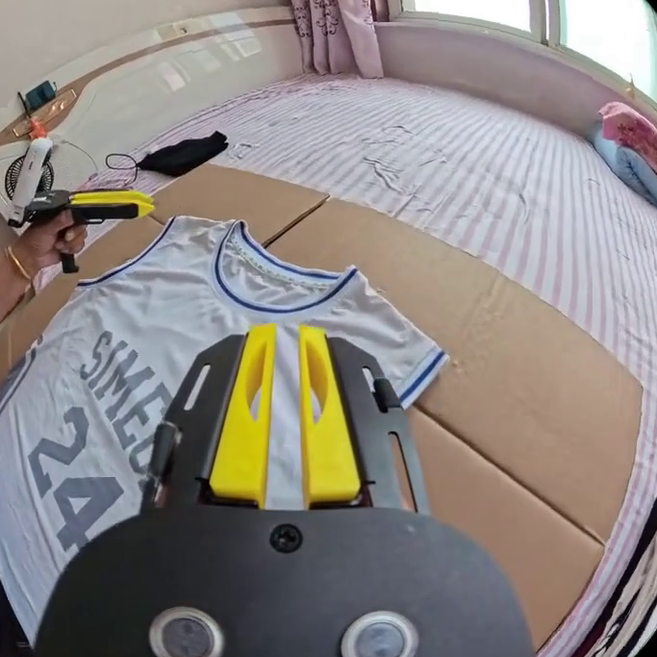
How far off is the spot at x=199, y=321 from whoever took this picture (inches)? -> 14.2 in
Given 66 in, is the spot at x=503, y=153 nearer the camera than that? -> yes
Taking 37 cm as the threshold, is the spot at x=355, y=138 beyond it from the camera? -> yes
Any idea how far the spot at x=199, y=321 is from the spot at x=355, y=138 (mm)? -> 763 mm
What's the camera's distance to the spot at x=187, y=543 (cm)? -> 3.8 cm
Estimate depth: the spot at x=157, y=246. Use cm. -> 46.8 cm
